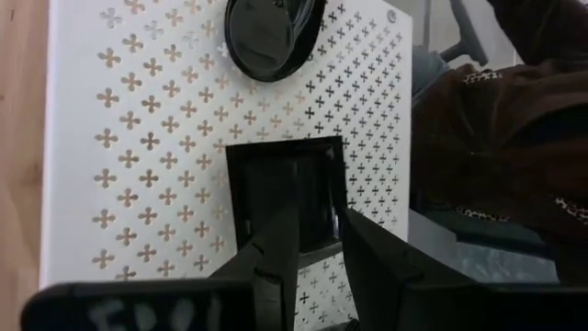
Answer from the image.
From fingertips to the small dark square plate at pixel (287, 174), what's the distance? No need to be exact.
0.05 meters
